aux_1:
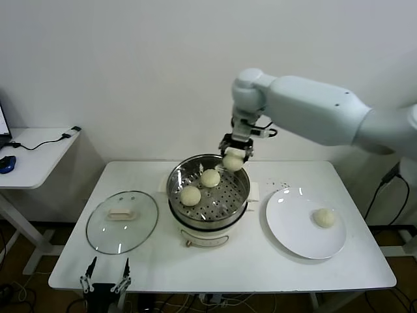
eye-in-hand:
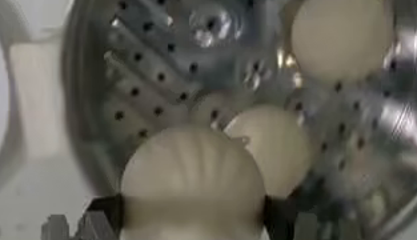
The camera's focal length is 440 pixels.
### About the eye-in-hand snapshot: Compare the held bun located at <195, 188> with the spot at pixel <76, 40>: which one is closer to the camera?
held bun located at <195, 188>

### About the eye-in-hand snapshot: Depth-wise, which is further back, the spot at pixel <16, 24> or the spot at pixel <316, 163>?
spot at pixel <16, 24>

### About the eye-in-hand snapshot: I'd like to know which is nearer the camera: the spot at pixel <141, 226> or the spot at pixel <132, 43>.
spot at pixel <141, 226>

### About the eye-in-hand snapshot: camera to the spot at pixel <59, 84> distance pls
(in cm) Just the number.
27

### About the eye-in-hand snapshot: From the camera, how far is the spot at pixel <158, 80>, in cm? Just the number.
35

